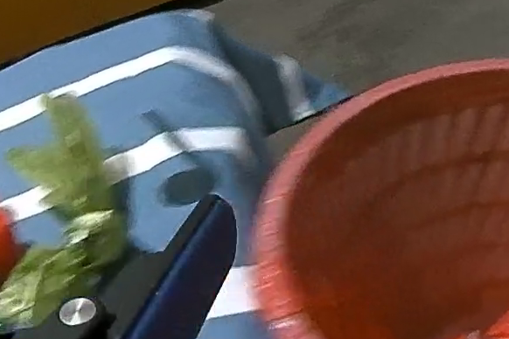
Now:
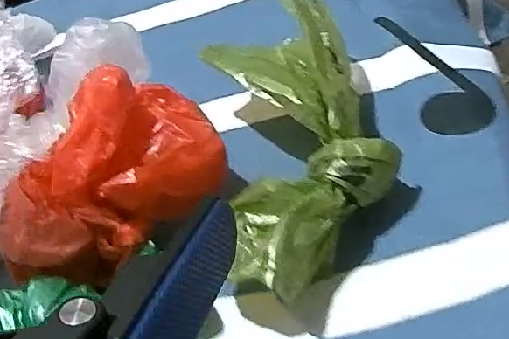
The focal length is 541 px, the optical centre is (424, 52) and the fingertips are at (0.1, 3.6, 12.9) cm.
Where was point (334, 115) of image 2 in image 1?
[81, 197]
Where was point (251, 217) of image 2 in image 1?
[19, 275]
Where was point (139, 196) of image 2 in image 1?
out of view
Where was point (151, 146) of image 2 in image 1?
out of view
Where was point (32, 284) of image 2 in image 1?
out of view
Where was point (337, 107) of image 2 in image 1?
[83, 191]
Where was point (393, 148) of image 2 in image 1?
[118, 218]
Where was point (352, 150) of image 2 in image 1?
[88, 222]
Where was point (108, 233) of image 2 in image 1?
out of view
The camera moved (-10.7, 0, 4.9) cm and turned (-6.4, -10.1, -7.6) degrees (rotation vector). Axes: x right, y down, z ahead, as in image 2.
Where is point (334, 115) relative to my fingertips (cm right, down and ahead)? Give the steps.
Same point in image 1: (81, 197)
Lens distortion: too large to triangulate
Depth by eye: about 22.6 cm
Right of the camera = (x - centre x) * depth / focal length = (334 - 424) * 22.6 / 541 = -3.8 cm
Down from the camera = (y - centre y) * depth / focal length = (115 - 52) * 22.6 / 541 = 2.6 cm
Offset = (right, down, depth) - fingertips = (-3.8, 2.6, 22.6) - (0.1, 3.6, 12.9) = (-3.9, -1.0, 9.7) cm
Between the fingers? no
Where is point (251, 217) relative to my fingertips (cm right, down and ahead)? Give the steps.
Same point in image 1: (19, 275)
Lens distortion: too large to triangulate
Depth by eye: about 19.0 cm
Right of the camera: about -6.5 cm
Down from the camera: about 6.2 cm
Offset = (right, down, depth) - fingertips = (-6.5, 6.2, 19.0) - (0.1, 3.6, 12.9) = (-6.6, 2.6, 6.1) cm
Between the fingers? no
